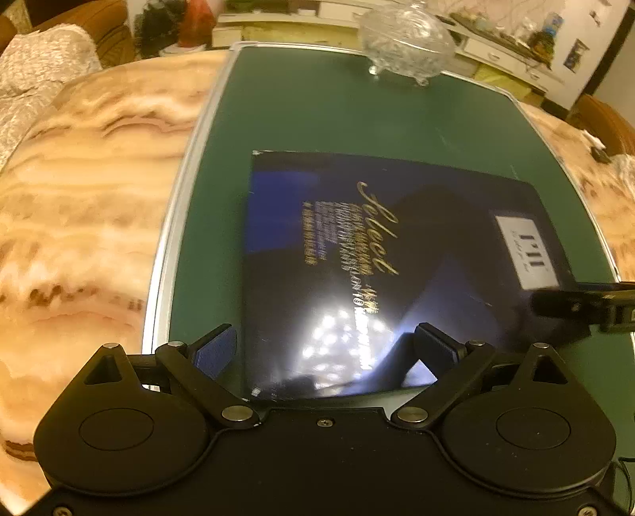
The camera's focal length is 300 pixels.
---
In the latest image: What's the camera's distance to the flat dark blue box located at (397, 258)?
16.2 cm
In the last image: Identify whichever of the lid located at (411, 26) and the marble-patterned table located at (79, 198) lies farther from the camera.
The lid
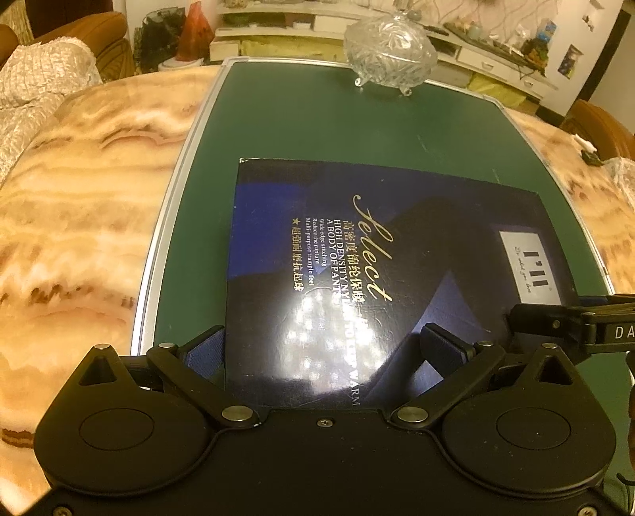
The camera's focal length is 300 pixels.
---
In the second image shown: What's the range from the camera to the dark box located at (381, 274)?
15.3 cm
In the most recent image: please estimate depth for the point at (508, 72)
143.1 cm
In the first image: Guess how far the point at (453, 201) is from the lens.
19.2 cm
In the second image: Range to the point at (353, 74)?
44.2 cm
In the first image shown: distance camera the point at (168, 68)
36.3 cm
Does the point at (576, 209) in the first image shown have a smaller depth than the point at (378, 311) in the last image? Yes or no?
No
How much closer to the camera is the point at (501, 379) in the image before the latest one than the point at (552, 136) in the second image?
45.8 cm
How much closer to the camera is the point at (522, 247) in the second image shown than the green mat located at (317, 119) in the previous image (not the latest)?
12.3 cm
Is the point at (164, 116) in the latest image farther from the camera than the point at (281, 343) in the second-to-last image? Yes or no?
Yes
